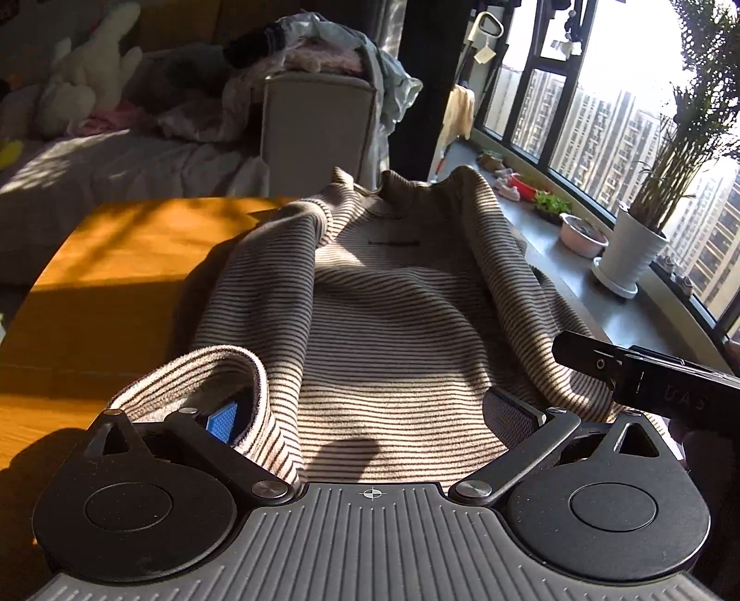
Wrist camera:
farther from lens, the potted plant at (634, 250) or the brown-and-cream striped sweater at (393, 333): the potted plant
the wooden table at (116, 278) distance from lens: 25.0 centimeters
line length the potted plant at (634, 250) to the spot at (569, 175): 123.2 centimeters
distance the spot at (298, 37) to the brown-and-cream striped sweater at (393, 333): 69.9 centimeters
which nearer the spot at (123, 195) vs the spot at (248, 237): the spot at (248, 237)
